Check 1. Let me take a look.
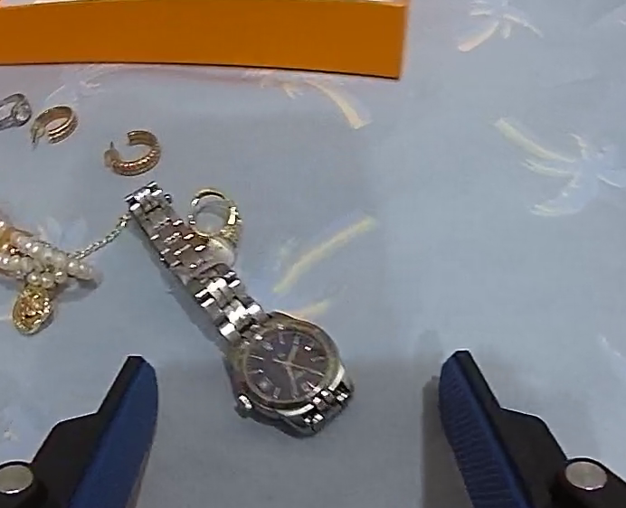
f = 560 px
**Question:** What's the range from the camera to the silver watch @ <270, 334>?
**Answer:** Roughly 13.0 centimeters

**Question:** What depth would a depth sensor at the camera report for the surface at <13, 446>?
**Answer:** Roughly 12.0 centimeters

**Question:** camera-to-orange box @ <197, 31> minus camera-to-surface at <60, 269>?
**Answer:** Roughly 5.0 centimeters

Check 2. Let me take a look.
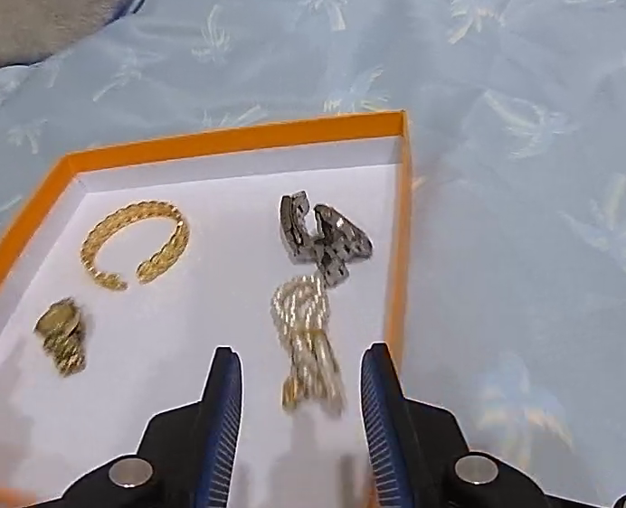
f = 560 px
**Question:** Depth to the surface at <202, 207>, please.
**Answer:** Roughly 29.3 centimeters

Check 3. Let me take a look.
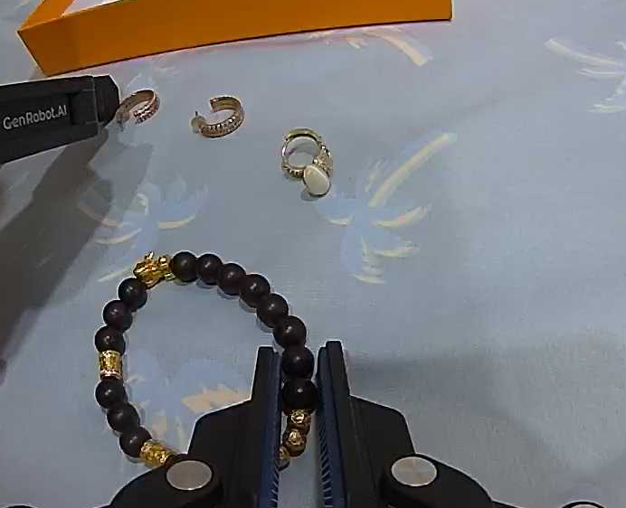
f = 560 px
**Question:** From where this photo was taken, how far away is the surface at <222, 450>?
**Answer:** Roughly 8.6 centimeters

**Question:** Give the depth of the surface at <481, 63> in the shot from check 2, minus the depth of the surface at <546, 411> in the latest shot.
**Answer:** 18.7 centimeters

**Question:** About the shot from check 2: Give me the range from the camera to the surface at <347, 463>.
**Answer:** Roughly 17.7 centimeters

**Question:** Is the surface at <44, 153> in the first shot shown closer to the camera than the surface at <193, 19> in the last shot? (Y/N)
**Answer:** Y

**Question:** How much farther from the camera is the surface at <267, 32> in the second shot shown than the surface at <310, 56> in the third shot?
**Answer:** 15.0 centimeters

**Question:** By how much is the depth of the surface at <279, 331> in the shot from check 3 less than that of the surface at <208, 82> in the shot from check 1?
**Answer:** 6.5 centimeters

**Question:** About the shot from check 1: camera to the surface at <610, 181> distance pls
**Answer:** Roughly 16.2 centimeters

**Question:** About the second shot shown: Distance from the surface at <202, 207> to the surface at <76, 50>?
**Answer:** Roughly 27.3 centimeters

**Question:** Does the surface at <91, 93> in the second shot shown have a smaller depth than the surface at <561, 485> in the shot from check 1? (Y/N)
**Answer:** N

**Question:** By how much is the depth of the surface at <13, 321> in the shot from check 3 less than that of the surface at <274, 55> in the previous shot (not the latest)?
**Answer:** 18.5 centimeters

